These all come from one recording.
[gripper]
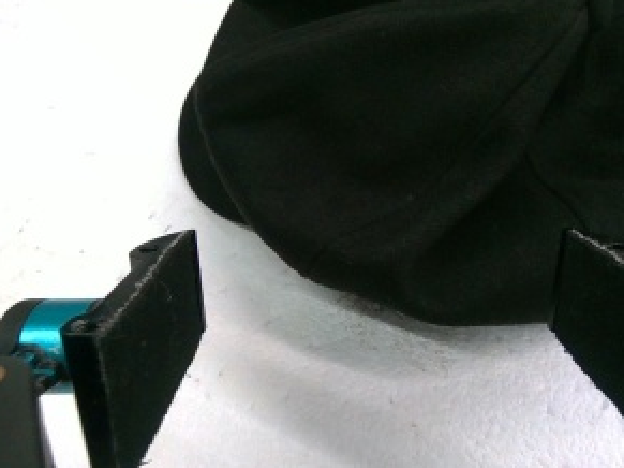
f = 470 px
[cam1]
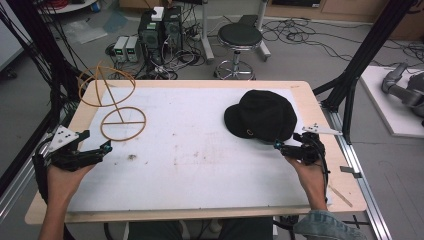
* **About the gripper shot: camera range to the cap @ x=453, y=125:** 0.157 m.
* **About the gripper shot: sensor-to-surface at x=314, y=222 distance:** 0.165 m.
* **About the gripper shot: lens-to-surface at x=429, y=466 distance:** 0.149 m.
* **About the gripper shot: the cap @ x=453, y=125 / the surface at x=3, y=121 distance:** 0.319 m.
